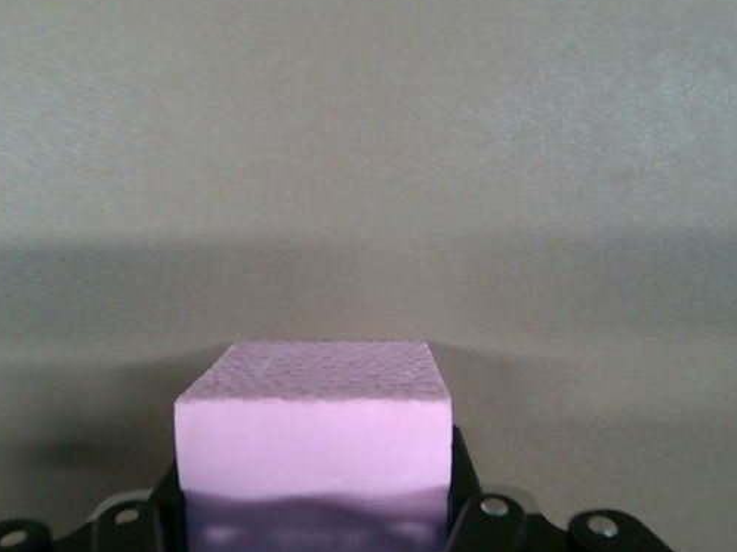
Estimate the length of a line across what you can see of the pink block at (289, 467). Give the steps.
Physical size ≈ 5.8 cm
Endpoints: (178, 467), (450, 467)
Size in the image = 450 - 178 = 272 px
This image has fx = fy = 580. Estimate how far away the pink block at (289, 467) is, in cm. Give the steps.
Distance from the camera = focal length × physical size / size in the image = 580 × 5.8 / 272 = 12.4 cm
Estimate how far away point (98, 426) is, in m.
0.183
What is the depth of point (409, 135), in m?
0.175
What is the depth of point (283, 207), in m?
0.177
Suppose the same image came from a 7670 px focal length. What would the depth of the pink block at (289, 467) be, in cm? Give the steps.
Distance from the camera = focal length × physical size / size in the image = 7670 × 5.8 / 272 = 163.6 cm
